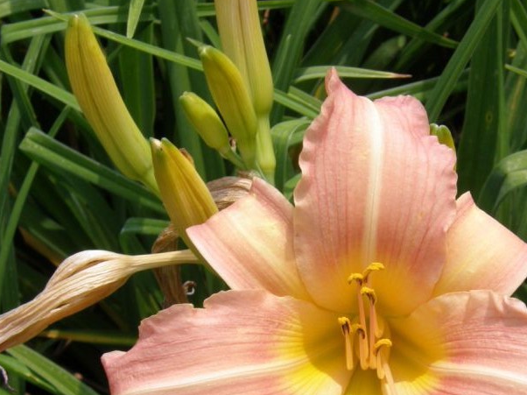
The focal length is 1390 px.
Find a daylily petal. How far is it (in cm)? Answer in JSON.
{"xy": [506, 380], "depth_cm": 36.9}
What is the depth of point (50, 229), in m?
0.534
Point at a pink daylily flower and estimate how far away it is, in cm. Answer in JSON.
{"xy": [366, 334], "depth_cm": 39.2}
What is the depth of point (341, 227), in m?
0.381
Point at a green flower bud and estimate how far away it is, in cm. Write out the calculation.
Position in the image: (105, 102)
Edges: (67, 21), (147, 185)
Size in the image = sqrt((147 - 67)^2 + (185 - 21)^2) = 182 px
Real size ≈ 5.3 cm
Distance = focal length * real size / size in the image = 1390 * 5.3 / 182 = 40.5 cm
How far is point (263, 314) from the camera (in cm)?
37.7
